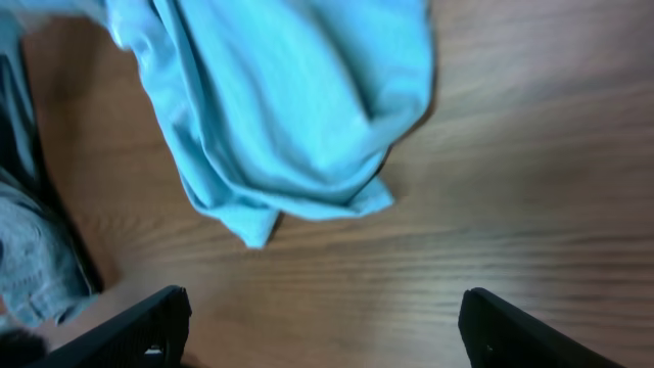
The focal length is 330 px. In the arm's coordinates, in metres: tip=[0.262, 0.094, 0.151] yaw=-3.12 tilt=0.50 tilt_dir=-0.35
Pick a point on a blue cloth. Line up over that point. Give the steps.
Blue cloth: at (287, 81)
Where the gripper would land: (429, 181)
Error right in the picture ≈ -0.102 m
Error up in the picture ≈ 0.068 m
Picture right, in the arm's axes = (cos(yaw), sin(yaw)) = (cos(-3.12), sin(-3.12)) = (-1.000, -0.022)
Picture up, in the arm's axes = (-sin(yaw), cos(yaw)) = (0.022, -1.000)
Move = error right · picture right + error up · picture up = -0.102 · (-1.000, -0.022) + 0.068 · (0.022, -1.000) = (0.103, -0.066) m
New position = tip + move = (0.262, 0.094) + (0.103, -0.066) = (0.365, 0.028) m
Distance to move = √(0.103² + (-0.066)²) = 0.122 m
Lined up already (within 0.02 m)? 0.122 ≥ 0.02, so no
